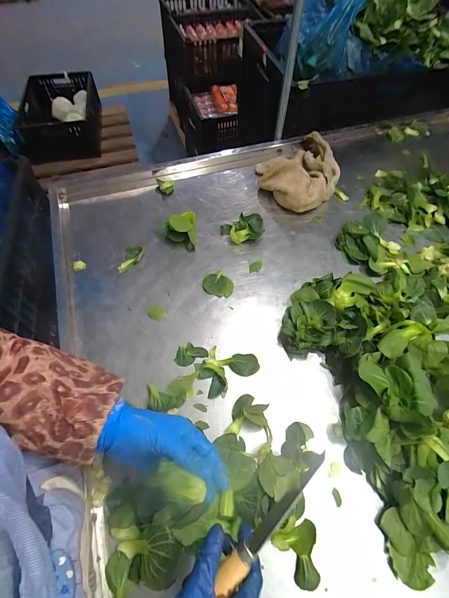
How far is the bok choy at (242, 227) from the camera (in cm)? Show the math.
Opposite edges: (220, 229), (264, 230)
Physical span ≈ 9.1 cm
Span in the image = √((264 - 220)² + (230 - 229)²) = 44 px
Focal length ≈ 310 px
Distance from the camera = focal length · physical span / span in the image = 310 · 9.1 / 44 = 64.1 cm
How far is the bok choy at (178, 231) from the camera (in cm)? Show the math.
Opposite edges: (189, 211), (189, 250)
Physical span ≈ 7.9 cm
Span in the image = 250 - 211 = 39 px
Distance from the camera = focal length · physical span / span in the image = 310 · 7.9 / 39 = 62.8 cm
